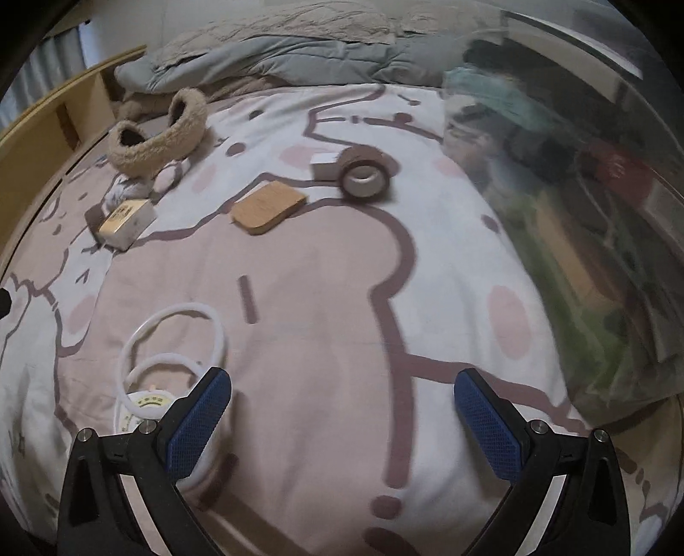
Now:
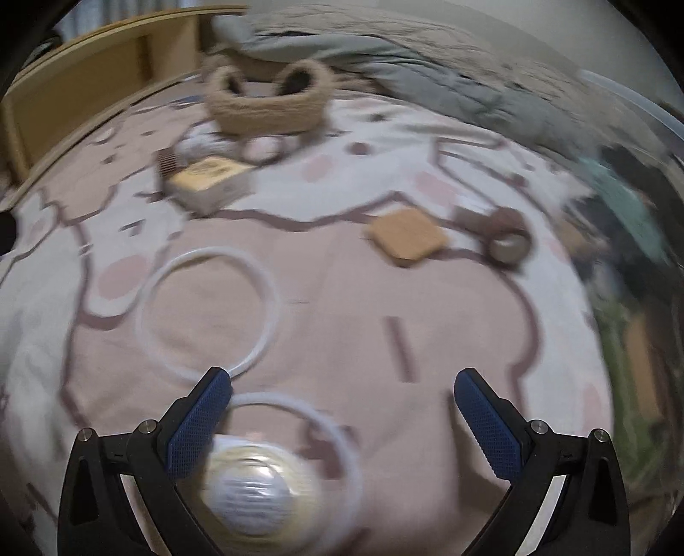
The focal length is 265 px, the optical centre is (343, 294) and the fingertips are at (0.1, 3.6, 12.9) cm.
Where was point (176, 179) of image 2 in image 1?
[101, 229]
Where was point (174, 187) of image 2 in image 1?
[101, 236]
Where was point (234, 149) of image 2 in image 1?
[140, 188]
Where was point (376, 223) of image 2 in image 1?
[237, 206]
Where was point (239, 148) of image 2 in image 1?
[146, 185]
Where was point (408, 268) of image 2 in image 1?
[265, 234]
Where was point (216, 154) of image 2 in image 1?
[127, 198]
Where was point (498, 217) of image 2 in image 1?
[342, 158]
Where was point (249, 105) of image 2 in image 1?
[138, 151]
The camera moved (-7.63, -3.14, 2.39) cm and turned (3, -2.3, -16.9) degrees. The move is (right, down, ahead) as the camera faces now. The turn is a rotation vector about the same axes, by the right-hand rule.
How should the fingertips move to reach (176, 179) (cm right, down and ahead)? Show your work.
Same point in image 1: (101, 229)
Lens distortion: too large to triangulate
Depth by eye ≈ 17.3 cm
Right of the camera ≈ -14.0 cm
Down from the camera ≈ -9.6 cm
From the fingertips = (right, down, depth) - fingertips = (-14.0, -9.6, 17.3) - (0.1, 3.6, 12.9) = (-14.1, -13.2, 4.4) cm
If I closed now, would that point be between the fingertips? no
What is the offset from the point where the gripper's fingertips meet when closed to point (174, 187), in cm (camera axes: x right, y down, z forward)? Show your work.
Same point in image 1: (101, 236)
Lens distortion: too large to triangulate
Depth by eye ≈ 17.7 cm
Right of the camera ≈ -14.4 cm
Down from the camera ≈ -9.1 cm
From the fingertips = (right, down, depth) - fingertips = (-14.4, -9.1, 17.7) - (0.1, 3.6, 12.9) = (-14.5, -12.7, 4.8) cm
If I closed now, would that point be between the fingertips? no
